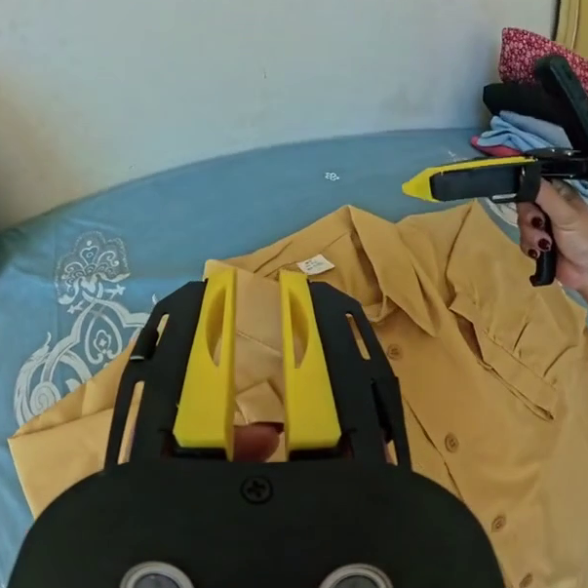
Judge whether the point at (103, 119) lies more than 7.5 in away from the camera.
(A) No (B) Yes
B
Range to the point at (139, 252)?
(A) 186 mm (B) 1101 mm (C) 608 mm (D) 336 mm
D
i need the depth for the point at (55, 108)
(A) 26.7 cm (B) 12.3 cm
A
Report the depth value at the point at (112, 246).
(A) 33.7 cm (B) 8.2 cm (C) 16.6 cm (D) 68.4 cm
A
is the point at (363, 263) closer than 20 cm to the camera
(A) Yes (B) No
B
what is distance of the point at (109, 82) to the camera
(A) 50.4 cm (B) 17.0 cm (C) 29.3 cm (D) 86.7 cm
C
